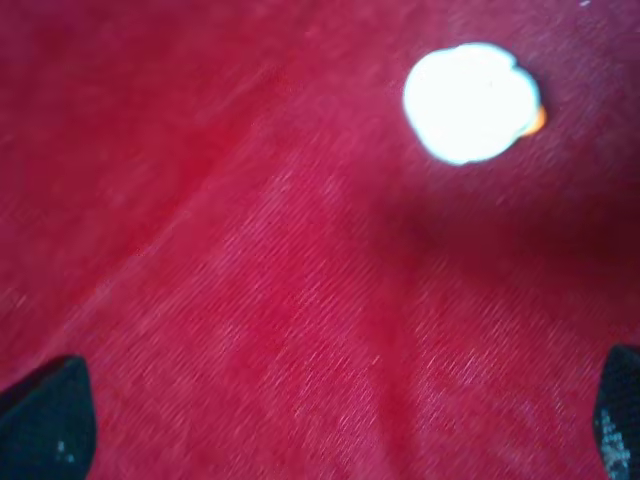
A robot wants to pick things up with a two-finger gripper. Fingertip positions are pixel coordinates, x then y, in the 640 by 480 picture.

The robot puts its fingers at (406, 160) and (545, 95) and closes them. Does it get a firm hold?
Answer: Yes

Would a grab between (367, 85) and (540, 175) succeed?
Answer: Yes

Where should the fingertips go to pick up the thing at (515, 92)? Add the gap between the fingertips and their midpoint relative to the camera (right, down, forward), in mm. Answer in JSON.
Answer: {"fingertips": [[401, 47], [531, 167]], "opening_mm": 74, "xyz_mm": [62, -54, 257]}

